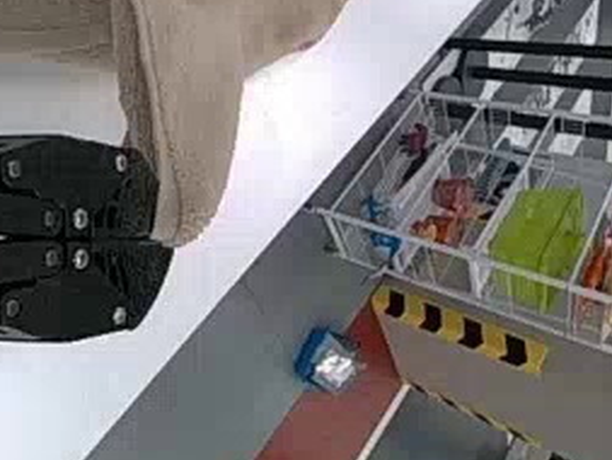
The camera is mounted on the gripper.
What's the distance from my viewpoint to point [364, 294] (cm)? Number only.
238.1
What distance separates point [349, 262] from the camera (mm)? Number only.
2220
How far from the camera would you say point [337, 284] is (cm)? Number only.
218.6
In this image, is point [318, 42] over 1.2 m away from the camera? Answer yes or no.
no
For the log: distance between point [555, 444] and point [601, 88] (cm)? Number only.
164.4
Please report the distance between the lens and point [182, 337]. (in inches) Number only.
20.0
